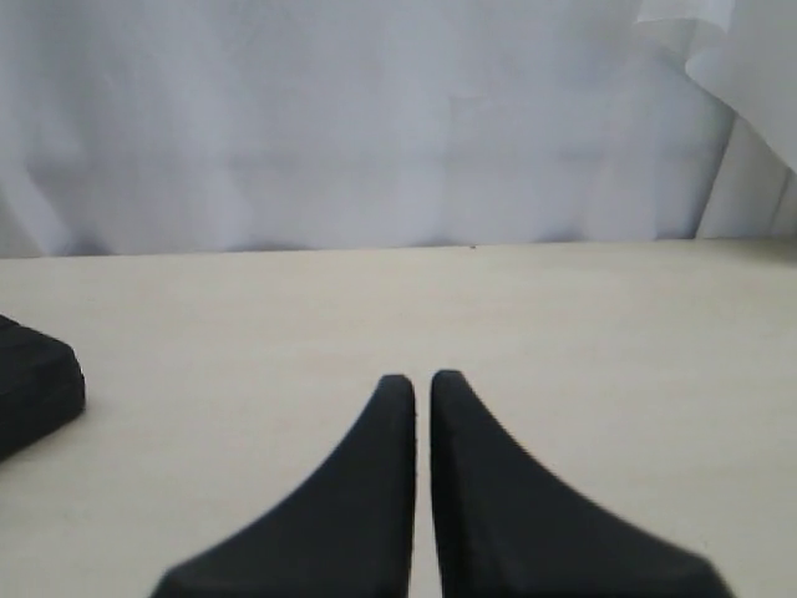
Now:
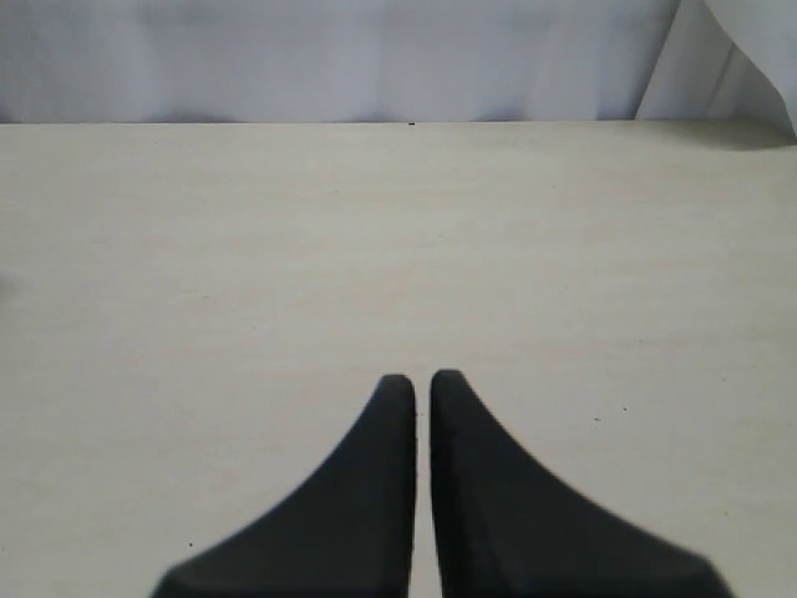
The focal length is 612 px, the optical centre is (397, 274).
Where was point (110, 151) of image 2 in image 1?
[196, 279]
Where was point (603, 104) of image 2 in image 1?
[662, 226]
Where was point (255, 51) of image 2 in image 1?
[329, 187]
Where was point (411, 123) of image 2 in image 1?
[472, 247]
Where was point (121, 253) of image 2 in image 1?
[203, 378]
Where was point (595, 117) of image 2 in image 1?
[655, 238]
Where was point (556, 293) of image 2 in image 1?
[625, 422]
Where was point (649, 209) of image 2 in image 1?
[717, 333]
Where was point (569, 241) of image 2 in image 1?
[636, 366]
